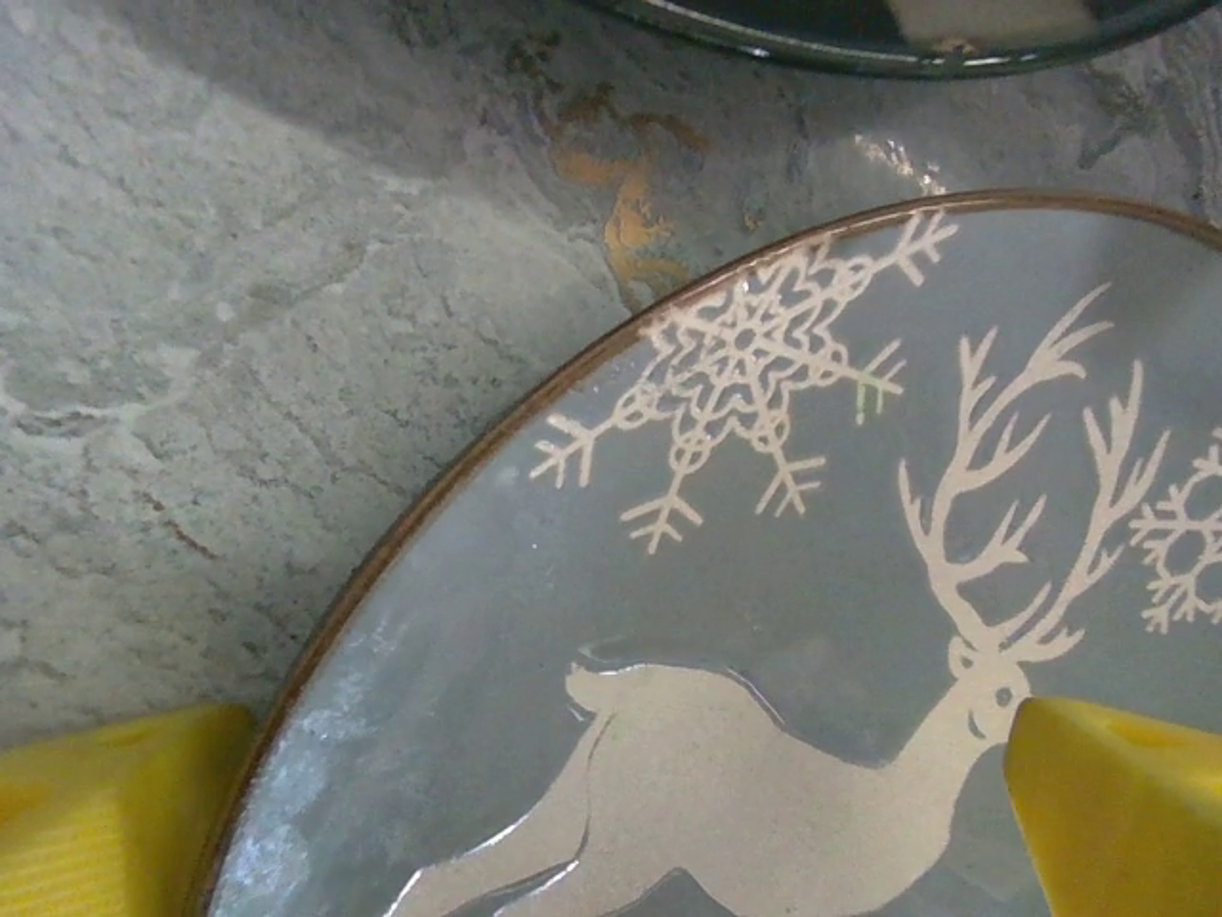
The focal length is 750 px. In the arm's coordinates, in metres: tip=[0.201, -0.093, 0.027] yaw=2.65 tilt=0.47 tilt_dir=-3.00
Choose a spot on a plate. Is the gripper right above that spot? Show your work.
Plate: at (697, 650)
Going straight down, the gripper lands at: (615, 721)
Offset right in the image ≈ 0.012 m
Offset up in the image ≈ 0.007 m
Image right, in the arm's axes = (cos(yaw), sin(yaw)) = (cos(2.65), sin(2.65)) = (-0.882, 0.472)
Image up, in the arm's axes = (-sin(yaw), cos(yaw)) = (-0.472, -0.882)
Move = offset right * image right + offset up * image up = 0.012 * (-0.882, 0.472) + 0.007 * (-0.472, -0.882) = (-0.014, -0.001) m
Goal = tip + move = (0.201, -0.093) + (-0.014, -0.001) = (0.187, -0.094) m
Distance to move = sqrt((-0.014)^2 + (-0.001)^2) = 0.014 m
Lined up (within 0.02 m)? 0.014 < 0.02, so yes
